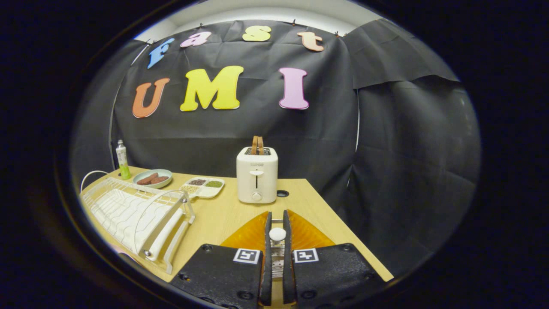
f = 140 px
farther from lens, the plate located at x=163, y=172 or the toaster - The plate
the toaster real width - 11 cm
